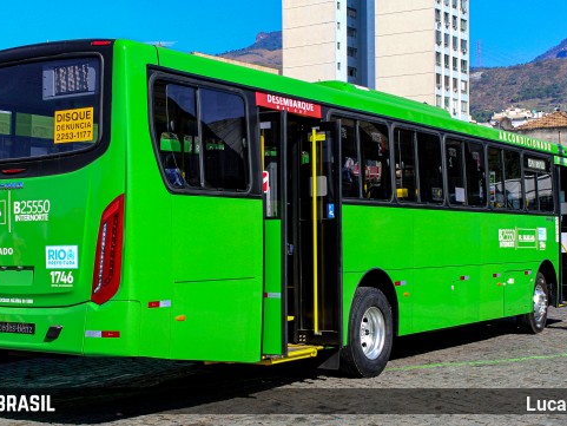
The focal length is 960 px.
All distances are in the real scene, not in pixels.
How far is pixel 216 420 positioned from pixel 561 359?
6081mm

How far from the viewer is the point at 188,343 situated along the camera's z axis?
8.31m

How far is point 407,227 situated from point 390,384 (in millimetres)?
2184

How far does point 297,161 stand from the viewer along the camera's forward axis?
10.1 meters

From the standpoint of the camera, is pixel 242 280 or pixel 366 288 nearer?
pixel 242 280

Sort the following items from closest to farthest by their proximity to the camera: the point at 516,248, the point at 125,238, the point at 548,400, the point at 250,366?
the point at 125,238 < the point at 548,400 < the point at 250,366 < the point at 516,248

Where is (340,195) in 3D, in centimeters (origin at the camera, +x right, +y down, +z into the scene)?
(61, -19, 1042)

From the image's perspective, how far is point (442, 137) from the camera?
42.6 ft

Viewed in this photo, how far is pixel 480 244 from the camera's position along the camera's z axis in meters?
14.0

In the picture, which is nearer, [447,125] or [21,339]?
[21,339]

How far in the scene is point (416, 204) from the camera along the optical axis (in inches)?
478

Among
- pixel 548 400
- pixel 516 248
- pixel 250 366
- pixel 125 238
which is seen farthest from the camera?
pixel 516 248

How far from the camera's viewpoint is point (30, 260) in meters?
8.22

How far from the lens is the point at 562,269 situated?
685 inches

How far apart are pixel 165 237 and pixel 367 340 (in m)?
3.85

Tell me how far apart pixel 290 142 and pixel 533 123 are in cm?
6718

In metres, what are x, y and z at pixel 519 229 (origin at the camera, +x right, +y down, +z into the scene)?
(3.76, 0.26, 15.40)

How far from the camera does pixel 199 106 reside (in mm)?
8683

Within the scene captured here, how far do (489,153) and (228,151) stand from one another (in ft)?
21.8

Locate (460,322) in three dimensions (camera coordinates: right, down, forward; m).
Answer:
(2.44, 1.51, 13.29)

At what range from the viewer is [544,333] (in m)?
16.1

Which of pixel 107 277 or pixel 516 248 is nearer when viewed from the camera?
pixel 107 277

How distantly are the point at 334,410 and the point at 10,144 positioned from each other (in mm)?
3881
